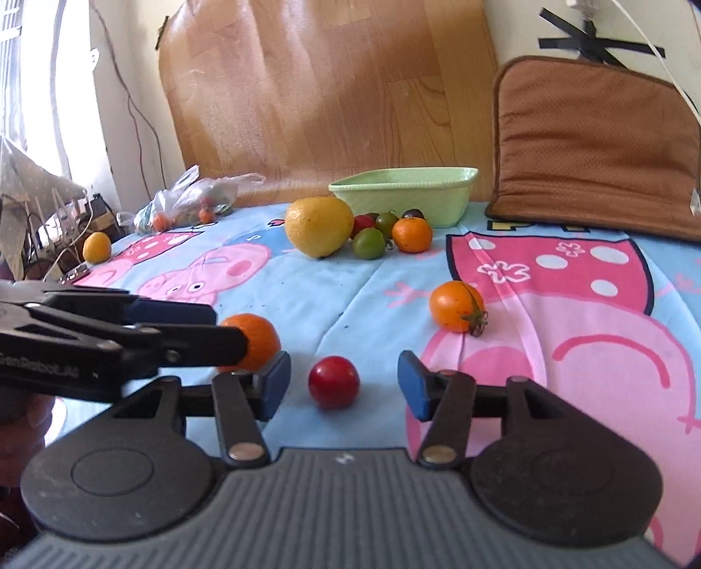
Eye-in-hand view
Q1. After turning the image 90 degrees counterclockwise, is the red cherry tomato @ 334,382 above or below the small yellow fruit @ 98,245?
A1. Above

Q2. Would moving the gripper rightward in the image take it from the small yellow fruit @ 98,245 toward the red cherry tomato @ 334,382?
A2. Yes

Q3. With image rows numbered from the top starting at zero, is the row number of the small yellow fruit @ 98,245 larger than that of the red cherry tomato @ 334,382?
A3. No

